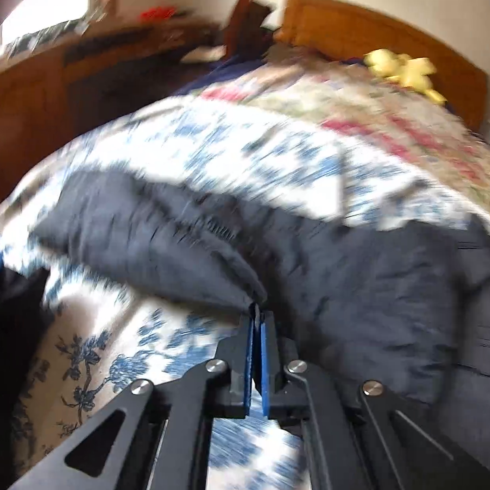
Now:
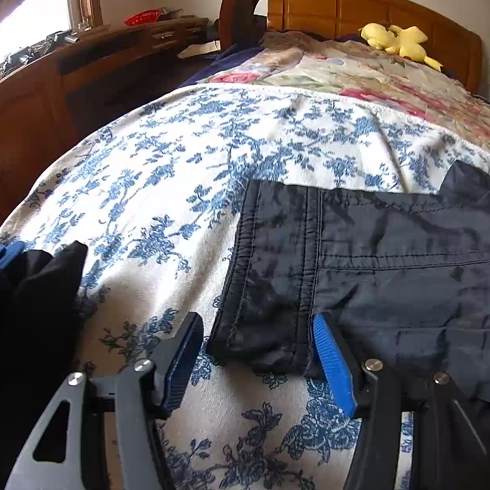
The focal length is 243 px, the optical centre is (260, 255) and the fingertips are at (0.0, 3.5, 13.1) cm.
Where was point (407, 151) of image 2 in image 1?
[367, 198]
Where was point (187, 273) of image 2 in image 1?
[123, 303]
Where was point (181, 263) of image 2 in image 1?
[120, 293]
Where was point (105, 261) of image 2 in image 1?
[66, 279]
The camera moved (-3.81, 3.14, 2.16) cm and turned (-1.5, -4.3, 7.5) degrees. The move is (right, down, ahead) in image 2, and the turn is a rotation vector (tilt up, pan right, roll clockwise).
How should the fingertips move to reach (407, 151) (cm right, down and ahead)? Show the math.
Same point in image 1: (367, 198)
Lens distortion: too large to triangulate
Depth by eye: about 22.8 cm
Right of the camera: about 17.4 cm
Down from the camera: about -12.2 cm
Offset = (right, down, depth) - fingertips = (17.4, -12.2, 22.8) - (0.0, 3.5, 13.1) = (17.4, -15.7, 9.7) cm
Would closing now pinch that exact spot? no
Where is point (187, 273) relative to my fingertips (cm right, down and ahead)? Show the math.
Same point in image 1: (123, 303)
Lens distortion: too large to triangulate
Depth by eye: about 13.6 cm
Right of the camera = (x - centre x) * depth / focal length = (187 - 260) * 13.6 / 243 = -4.1 cm
Down from the camera = (y - centre y) * depth / focal length = (273 - 255) * 13.6 / 243 = 1.0 cm
Offset = (right, down, depth) - fingertips = (-4.1, 1.0, 13.6) - (0.0, 3.5, 13.1) = (-4.1, -2.5, 0.5) cm
Would closing now pinch that exact spot? no
